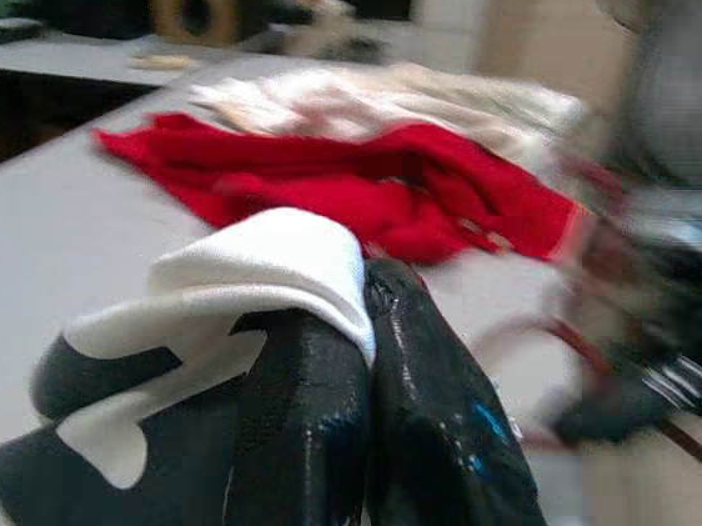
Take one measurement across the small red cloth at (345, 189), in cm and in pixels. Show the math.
Real size ≈ 47.2 cm
Edges: (159, 182), (567, 199)
Apparent size = √((567 - 159)² + (199 - 182)²) = 408 px
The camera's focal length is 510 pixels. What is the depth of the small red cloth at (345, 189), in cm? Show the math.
Depth = focal length · real size / apparent size = 510 · 47.2 / 408 = 59.0 cm
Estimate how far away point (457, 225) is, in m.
0.525
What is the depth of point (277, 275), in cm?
7.4
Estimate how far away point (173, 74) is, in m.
0.992
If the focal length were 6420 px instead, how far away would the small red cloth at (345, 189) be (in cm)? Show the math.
Depth = focal length · real size / apparent size = 6420 · 47.2 / 408 = 742.7 cm
